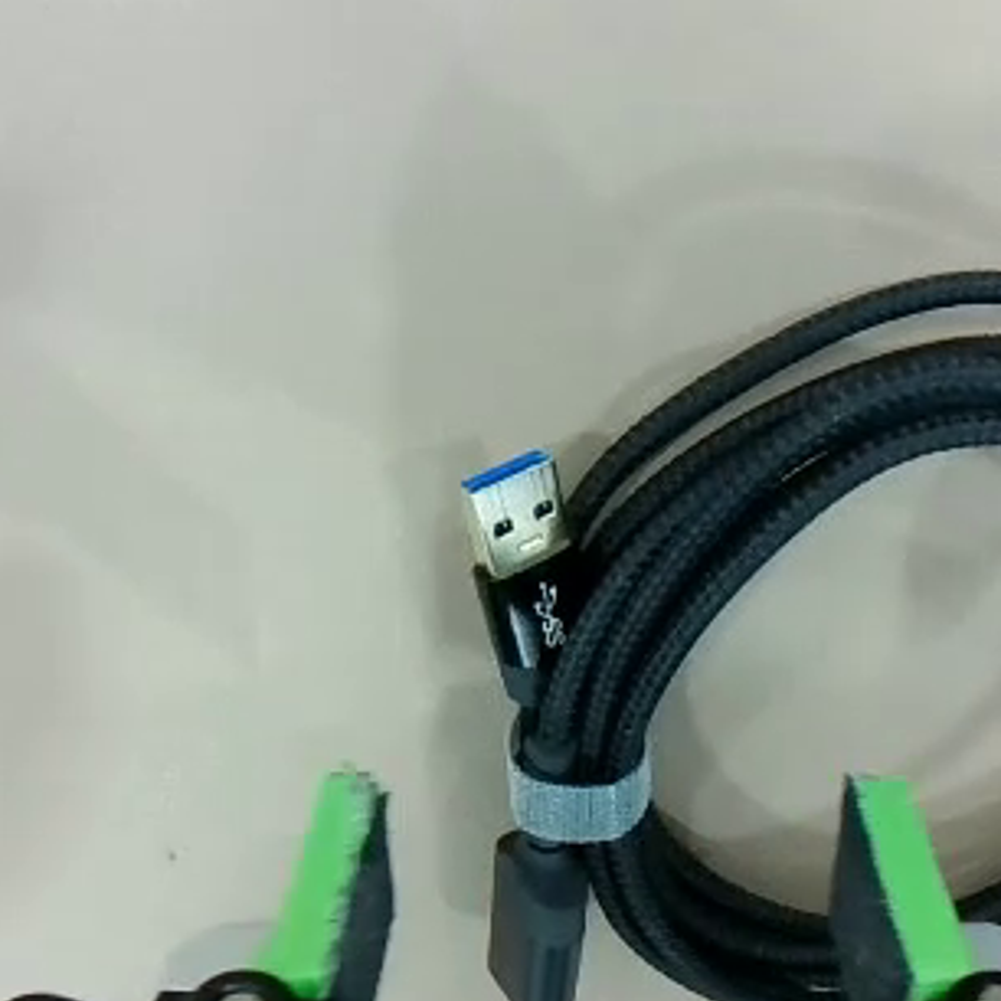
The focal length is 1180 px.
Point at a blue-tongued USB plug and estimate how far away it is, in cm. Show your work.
Position in the image: (525, 511)
Opposite edges: (501, 462), (547, 670)
Apparent size = √((547 - 501)² + (670 - 462)²) = 213 px
Actual size ≈ 2.8 cm
Depth = focal length · actual size / apparent size = 1180 · 2.8 / 213 = 15.5 cm
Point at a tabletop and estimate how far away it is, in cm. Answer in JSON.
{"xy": [14, 227], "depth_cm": 14.7}
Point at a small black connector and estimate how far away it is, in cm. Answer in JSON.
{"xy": [528, 924], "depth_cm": 16.9}
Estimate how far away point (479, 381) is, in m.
0.157
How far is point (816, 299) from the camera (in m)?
0.152
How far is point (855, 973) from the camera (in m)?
0.124
